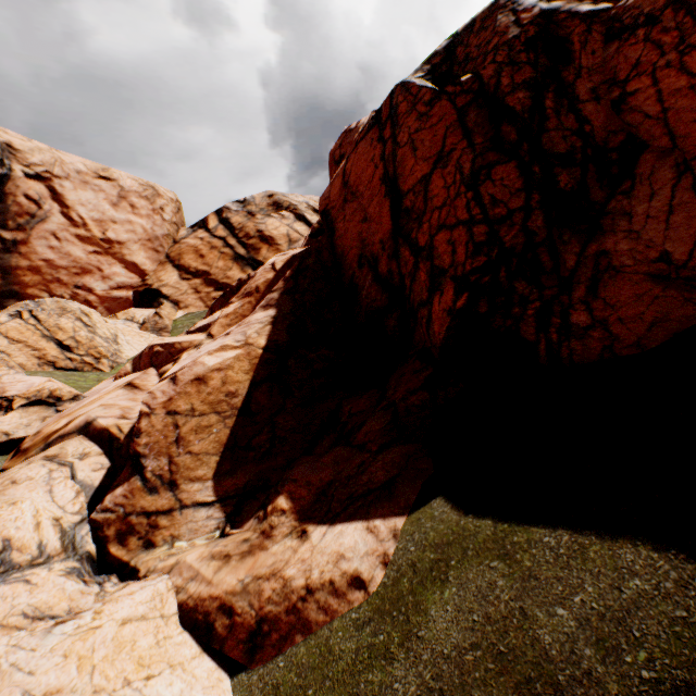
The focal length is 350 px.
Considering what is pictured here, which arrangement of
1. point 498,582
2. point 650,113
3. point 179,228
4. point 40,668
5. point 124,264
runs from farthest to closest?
1. point 179,228
2. point 124,264
3. point 650,113
4. point 40,668
5. point 498,582

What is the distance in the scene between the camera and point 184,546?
30.8 feet

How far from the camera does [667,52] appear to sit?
28.1 feet

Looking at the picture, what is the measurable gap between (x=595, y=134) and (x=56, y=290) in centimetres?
3918

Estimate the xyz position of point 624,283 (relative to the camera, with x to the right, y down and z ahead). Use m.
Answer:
(6.88, -1.61, 8.66)

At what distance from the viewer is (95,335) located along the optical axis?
23953mm

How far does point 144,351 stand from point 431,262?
16262 mm

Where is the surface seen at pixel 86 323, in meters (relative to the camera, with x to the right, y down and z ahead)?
(-18.06, -1.69, 24.03)

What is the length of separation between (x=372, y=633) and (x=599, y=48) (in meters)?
15.7

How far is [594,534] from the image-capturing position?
541 cm

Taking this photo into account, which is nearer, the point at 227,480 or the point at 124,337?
the point at 227,480

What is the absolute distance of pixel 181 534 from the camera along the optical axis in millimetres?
9625

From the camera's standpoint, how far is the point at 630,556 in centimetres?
497

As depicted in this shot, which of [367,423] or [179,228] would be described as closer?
[367,423]

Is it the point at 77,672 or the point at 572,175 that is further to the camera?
the point at 572,175

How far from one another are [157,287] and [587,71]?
1439 inches

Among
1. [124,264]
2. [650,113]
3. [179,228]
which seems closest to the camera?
[650,113]

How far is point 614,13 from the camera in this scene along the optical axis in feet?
32.0

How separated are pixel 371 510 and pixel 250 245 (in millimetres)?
35063

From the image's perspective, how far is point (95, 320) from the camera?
25391 mm

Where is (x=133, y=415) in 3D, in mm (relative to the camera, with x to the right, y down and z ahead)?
(-8650, 2737, 14016)

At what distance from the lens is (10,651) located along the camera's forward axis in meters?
6.36

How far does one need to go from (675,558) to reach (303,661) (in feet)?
20.5
